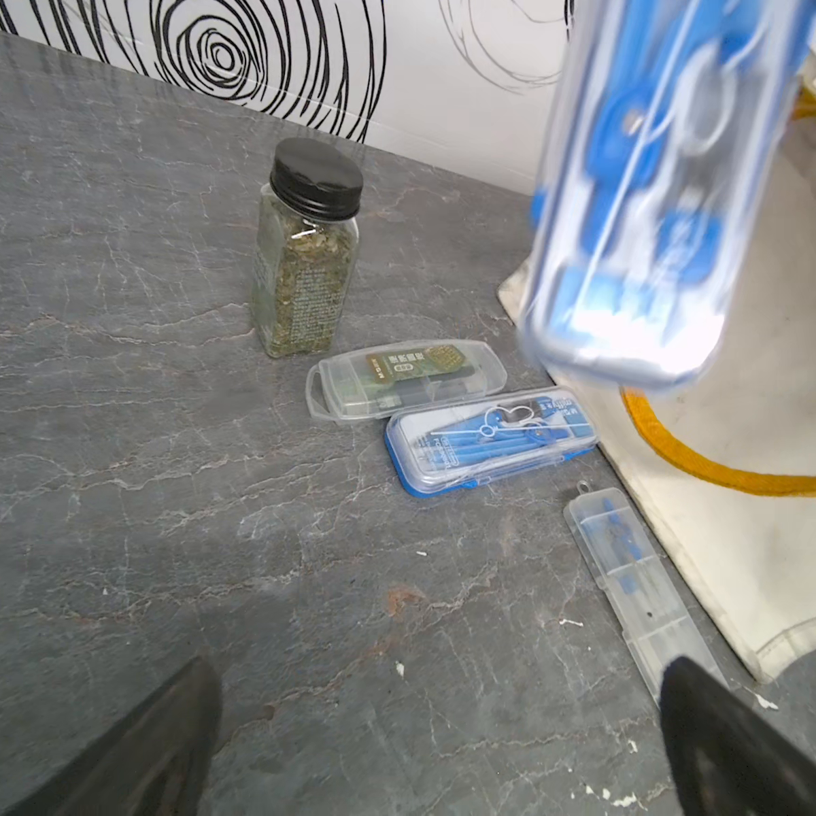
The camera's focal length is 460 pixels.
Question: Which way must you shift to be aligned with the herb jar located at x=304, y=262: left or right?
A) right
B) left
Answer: B

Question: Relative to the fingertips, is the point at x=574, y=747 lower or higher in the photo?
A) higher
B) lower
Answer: B

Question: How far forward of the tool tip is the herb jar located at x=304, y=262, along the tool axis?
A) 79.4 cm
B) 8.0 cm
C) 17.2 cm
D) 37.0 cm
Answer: C

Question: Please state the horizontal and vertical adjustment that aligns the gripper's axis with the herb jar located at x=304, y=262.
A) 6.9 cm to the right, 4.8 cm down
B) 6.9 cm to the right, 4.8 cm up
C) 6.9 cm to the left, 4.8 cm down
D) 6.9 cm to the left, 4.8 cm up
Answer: D

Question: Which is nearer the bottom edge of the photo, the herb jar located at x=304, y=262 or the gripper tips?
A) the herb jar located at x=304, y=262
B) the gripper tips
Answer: B

